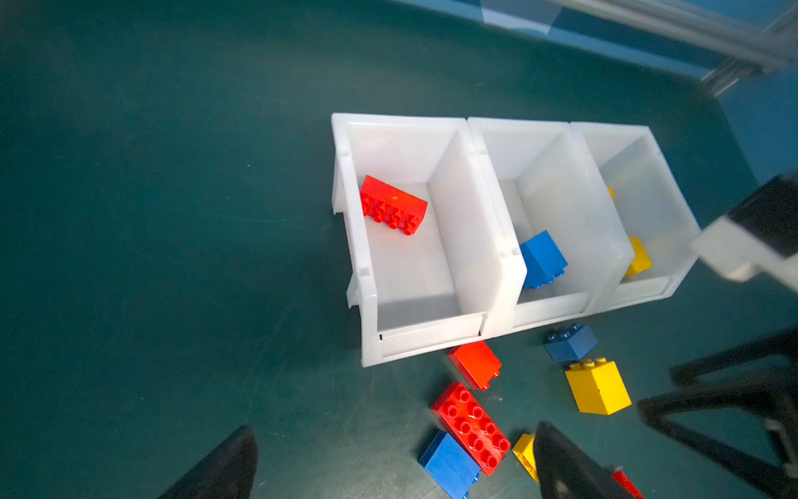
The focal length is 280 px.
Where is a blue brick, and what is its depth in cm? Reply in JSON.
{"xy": [572, 340], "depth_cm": 26.4}
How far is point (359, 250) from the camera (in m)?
0.189
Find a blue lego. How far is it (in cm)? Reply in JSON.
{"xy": [544, 260], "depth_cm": 26.2}
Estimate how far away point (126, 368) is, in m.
0.201
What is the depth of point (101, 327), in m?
0.204
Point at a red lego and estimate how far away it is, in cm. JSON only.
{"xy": [458, 411], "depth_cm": 23.1}
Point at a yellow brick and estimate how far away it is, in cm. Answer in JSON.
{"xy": [594, 378], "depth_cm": 25.8}
